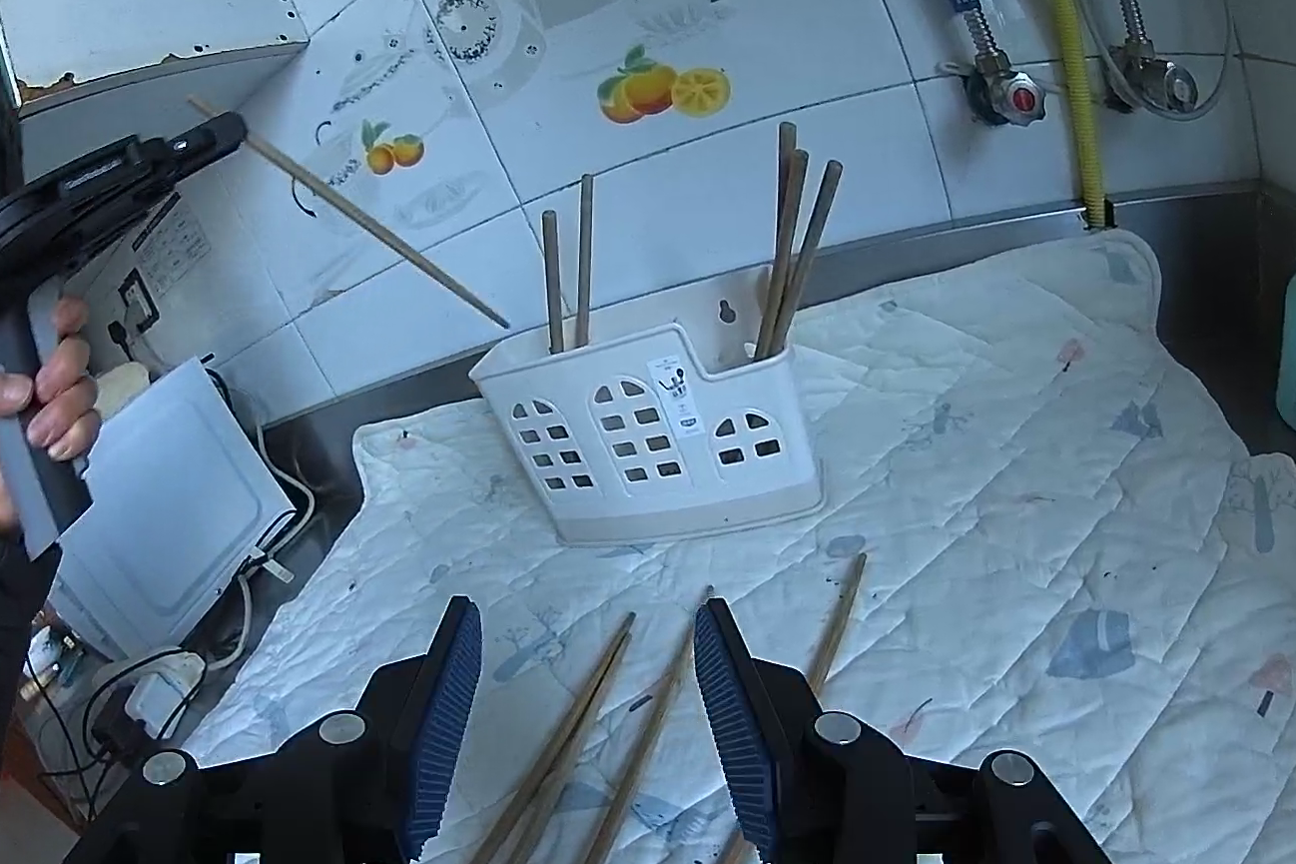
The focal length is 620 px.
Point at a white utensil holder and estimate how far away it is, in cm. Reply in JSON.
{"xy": [647, 432], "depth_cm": 36.0}
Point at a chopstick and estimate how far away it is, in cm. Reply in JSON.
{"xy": [597, 851], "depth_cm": 22.8}
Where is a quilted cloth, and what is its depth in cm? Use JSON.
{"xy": [1002, 480], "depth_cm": 30.1}
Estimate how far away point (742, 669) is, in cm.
9.5
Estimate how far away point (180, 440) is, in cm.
58.9
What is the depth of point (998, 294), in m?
0.355
